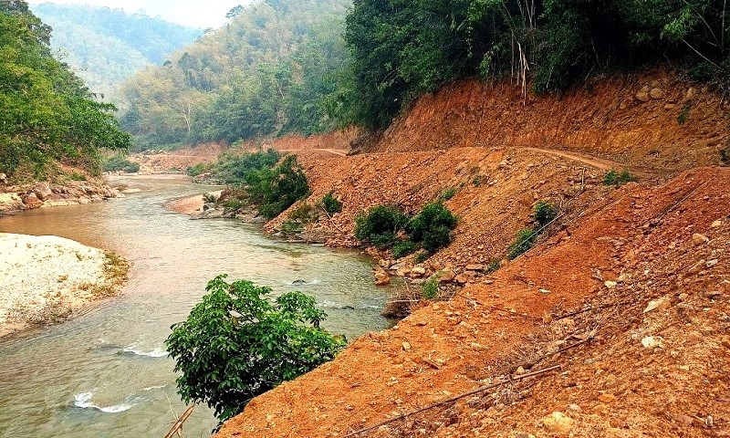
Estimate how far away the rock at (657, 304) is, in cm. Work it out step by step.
Edge pixels: (642, 311), (669, 298)
Physical size ≈ 32.5 cm
Size in pixels = √((669 - 642)² + (311 - 298)²) = 30 px
Focal length ≈ 470 px
Distance from the camera = focal length · physical size / size in pixels = 470 · 32.5 / 30 = 509.2 cm
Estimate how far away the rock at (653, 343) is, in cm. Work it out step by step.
Edge pixels: (640, 342), (664, 340)
Physical size ≈ 21.4 cm
Size in pixels = √((664 - 640)² + (342 - 340)²) = 24 px
Distance from the camera = focal length · physical size / size in pixels = 470 · 21.4 / 24 = 419.1 cm
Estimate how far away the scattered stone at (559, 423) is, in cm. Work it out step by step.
Edge pixels: (541, 423), (573, 423)
Physical size ≈ 24.2 cm
Size in pixels = 573 - 541 = 32 px
Distance from the camera = focal length · physical size / size in pixels = 470 · 24.2 / 32 = 355.4 cm
